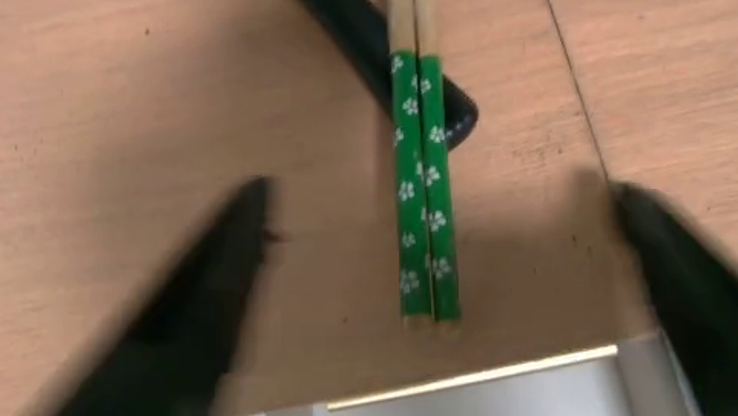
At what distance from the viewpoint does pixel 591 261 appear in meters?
0.142

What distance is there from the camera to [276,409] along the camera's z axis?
0.486 feet

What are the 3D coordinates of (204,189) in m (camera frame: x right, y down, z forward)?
(-0.054, -0.006, 0.170)

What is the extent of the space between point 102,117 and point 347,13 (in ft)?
0.319

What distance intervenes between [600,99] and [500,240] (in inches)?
2.28

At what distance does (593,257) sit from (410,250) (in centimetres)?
5.5

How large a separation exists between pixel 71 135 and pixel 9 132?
0.91 inches

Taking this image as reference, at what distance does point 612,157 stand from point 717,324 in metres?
0.075

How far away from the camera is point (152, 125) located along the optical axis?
7.23 inches

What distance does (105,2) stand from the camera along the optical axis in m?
0.207

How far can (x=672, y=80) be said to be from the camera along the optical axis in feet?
0.506

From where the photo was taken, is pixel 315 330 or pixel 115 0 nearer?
pixel 315 330

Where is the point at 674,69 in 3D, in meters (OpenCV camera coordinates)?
(0.099, -0.045, 0.155)

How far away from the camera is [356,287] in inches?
5.95

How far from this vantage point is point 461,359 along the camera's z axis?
0.469 feet

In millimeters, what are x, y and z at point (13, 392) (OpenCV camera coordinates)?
(-107, 56, 160)

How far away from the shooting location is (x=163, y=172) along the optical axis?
0.176m

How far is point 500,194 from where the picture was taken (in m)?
0.152

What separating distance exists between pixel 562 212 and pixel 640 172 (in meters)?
0.027

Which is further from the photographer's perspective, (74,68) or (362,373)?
(74,68)
